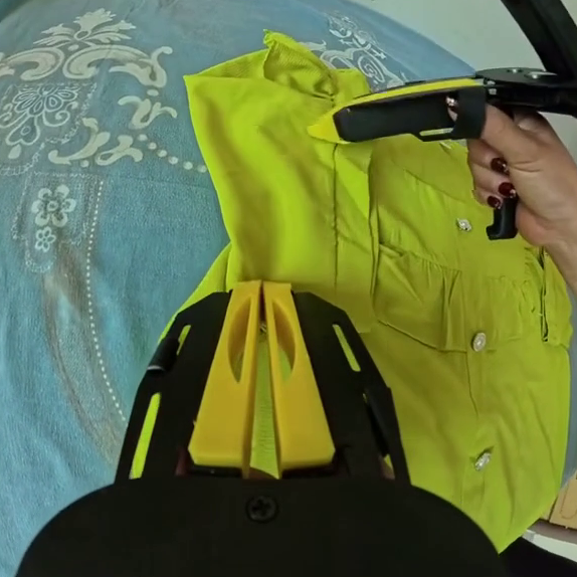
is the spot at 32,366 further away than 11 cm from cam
yep

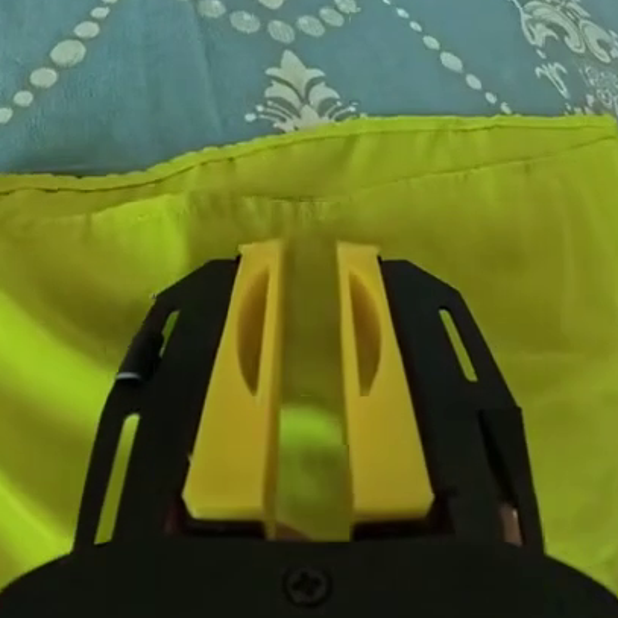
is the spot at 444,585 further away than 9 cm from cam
nope

